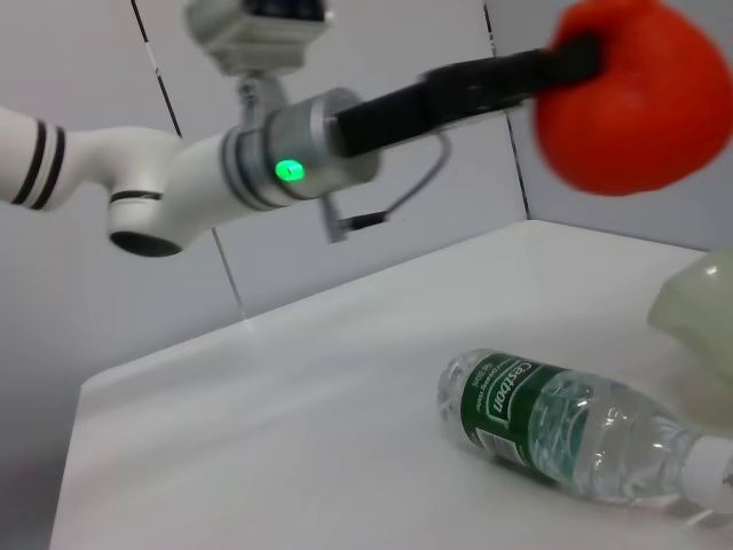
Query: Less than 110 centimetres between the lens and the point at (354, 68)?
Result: yep
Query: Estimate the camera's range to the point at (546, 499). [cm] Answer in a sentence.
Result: The camera is 38.4 centimetres from the point at (546, 499).
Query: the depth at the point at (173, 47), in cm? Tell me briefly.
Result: Maybe 76.5 centimetres.
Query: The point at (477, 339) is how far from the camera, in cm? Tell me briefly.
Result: 61.2 centimetres from the camera.
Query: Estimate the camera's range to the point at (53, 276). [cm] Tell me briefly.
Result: Close to 78.0 centimetres.
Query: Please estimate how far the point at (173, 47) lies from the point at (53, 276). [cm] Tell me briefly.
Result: Best guess: 28.7 centimetres.
